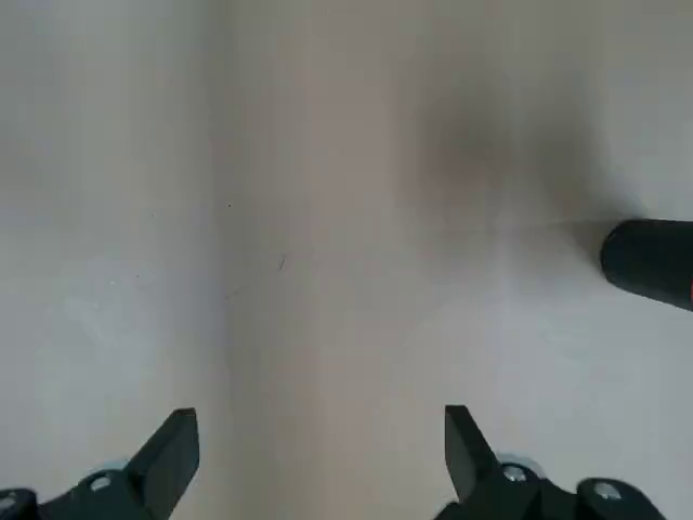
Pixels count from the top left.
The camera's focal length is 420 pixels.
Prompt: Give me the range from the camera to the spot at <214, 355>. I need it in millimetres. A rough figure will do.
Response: 562

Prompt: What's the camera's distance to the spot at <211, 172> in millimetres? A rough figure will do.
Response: 529

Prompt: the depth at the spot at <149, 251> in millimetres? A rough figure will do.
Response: 544

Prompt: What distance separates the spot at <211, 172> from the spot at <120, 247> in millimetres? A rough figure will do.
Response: 156

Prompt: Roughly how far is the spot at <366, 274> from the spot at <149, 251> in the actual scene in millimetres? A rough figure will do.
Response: 284

